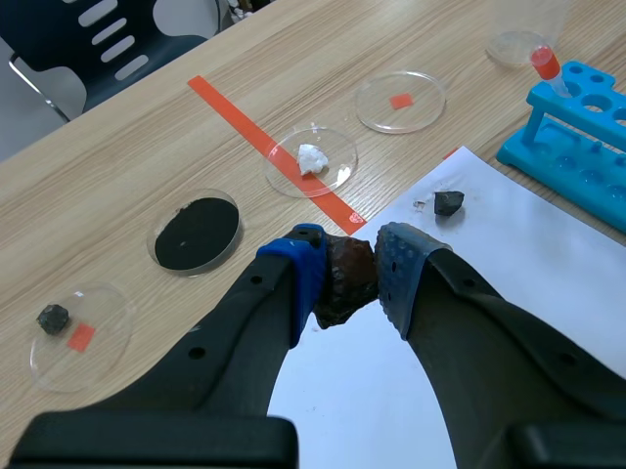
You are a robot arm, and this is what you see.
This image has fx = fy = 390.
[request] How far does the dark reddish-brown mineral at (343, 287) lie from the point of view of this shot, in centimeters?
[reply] 14.0
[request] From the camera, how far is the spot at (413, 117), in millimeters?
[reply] 388
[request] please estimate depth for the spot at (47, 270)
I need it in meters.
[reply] 0.369
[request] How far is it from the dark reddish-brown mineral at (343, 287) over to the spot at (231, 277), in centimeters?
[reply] 20.5
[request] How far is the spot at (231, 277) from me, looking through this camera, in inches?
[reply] 12.9
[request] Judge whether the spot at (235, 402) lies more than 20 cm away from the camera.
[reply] no
